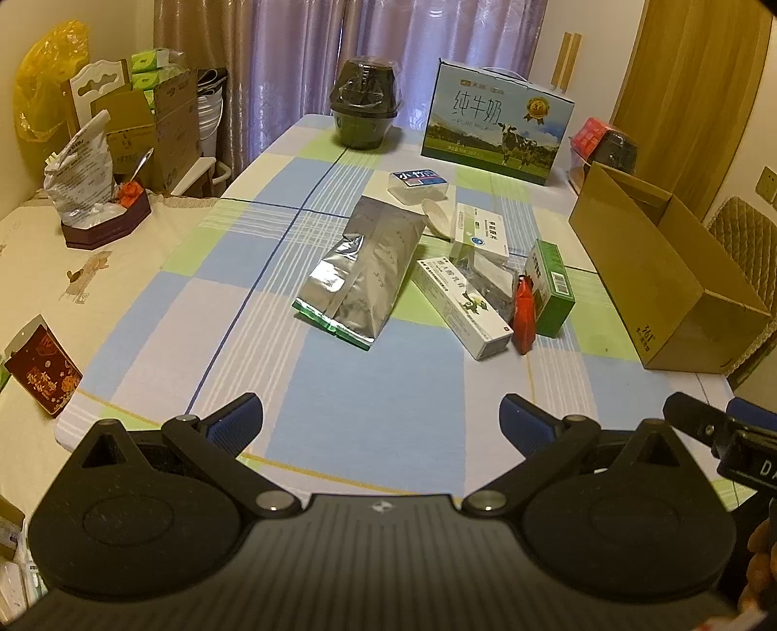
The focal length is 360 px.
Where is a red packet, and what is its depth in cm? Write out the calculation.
Position in the image: (525, 321)
Edge pixels: (523, 274), (523, 355)
Size in pixels = 355 - 274 = 81 px
Real size ~ 8.3 cm
Depth = focal length * real size / size in pixels = 360 * 8.3 / 81 = 36.9 cm
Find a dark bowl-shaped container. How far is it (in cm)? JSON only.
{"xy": [364, 109], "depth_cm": 58.6}
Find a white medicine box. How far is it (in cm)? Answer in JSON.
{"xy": [481, 233], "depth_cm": 45.2}
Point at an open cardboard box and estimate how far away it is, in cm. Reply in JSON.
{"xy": [666, 277], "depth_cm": 33.5}
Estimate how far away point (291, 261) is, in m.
0.41
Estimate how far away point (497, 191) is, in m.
0.63
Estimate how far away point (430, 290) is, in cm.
38.7
